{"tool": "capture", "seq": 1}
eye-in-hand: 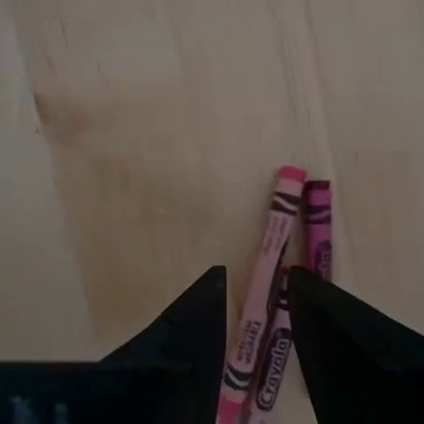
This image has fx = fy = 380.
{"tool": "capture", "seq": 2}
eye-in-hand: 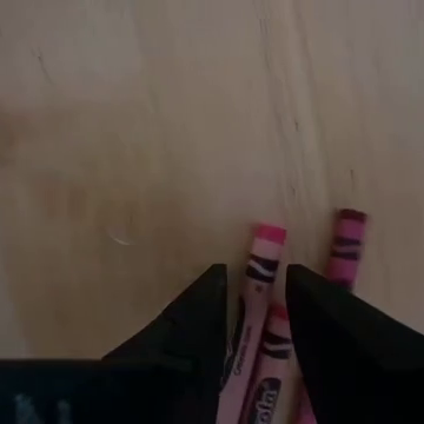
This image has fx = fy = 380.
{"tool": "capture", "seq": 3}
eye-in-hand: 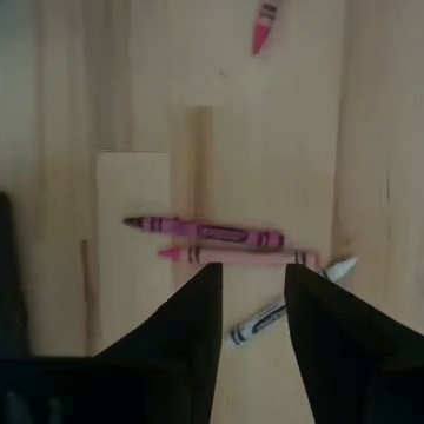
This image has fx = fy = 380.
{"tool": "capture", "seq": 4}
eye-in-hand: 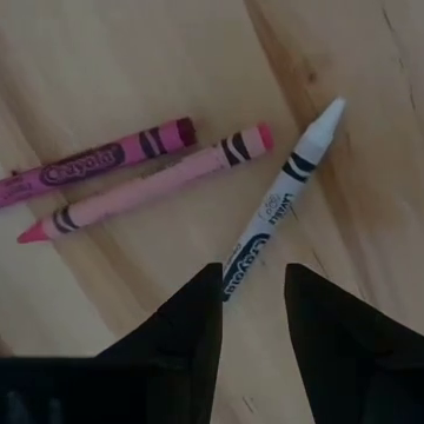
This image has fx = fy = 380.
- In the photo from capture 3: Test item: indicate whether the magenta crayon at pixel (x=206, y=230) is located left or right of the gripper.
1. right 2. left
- 2.
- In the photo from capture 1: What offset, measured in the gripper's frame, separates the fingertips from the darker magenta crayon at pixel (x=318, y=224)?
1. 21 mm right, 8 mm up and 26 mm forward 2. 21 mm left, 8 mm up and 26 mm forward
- 1.
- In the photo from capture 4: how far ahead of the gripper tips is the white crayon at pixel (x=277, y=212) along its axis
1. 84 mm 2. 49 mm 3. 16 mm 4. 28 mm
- 3.
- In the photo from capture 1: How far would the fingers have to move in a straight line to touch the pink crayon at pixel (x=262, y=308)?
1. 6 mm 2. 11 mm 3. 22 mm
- 3.
